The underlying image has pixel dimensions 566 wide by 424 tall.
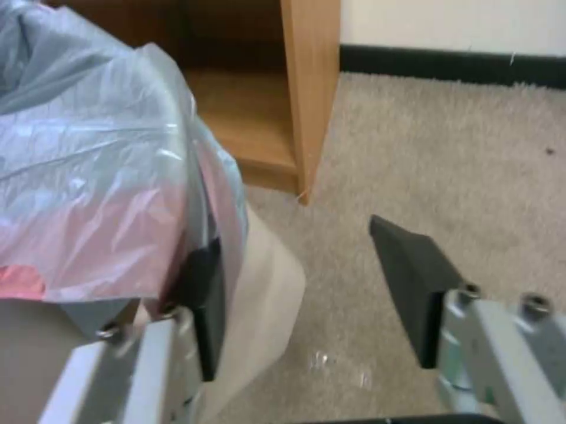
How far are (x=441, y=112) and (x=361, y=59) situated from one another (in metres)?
0.189

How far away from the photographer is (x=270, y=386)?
0.369 metres

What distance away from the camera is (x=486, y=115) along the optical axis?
52.0 centimetres

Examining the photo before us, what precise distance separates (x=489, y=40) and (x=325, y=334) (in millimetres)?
502

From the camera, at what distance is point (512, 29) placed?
50.2cm

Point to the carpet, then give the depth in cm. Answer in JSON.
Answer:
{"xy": [460, 159], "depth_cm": 48.6}

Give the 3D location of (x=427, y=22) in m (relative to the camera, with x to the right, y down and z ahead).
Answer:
(0.272, -0.269, 0.538)

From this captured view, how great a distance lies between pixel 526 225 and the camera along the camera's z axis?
41.3 cm

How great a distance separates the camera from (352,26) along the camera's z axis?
586 mm

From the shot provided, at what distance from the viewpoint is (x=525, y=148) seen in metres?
0.475

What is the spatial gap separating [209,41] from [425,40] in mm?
496

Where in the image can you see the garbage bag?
(100, 175)

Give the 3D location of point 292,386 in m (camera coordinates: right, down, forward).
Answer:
(0.012, 0.166, 0.365)

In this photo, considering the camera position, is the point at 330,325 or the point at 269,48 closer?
the point at 330,325

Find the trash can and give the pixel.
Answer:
(265, 282)

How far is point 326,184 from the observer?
0.517 m

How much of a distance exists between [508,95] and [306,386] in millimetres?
547

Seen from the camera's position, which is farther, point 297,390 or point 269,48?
point 269,48

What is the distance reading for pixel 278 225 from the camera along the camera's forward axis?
49.5 cm

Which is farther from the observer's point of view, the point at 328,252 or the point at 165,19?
the point at 165,19
